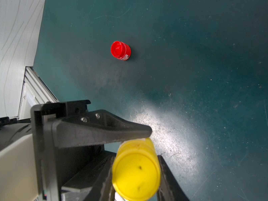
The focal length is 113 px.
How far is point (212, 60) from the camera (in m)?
0.188
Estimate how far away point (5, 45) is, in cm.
39.5
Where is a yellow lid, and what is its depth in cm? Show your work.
Position in the image: (135, 173)
Edge pixels: (112, 175), (160, 175)
Span in the image = 160 − 112 = 48 px
True span ≈ 3.2 cm
Depth = focal length × true span / span in the image = 113 × 3.2 / 48 = 7.5 cm
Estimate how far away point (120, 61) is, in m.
0.273
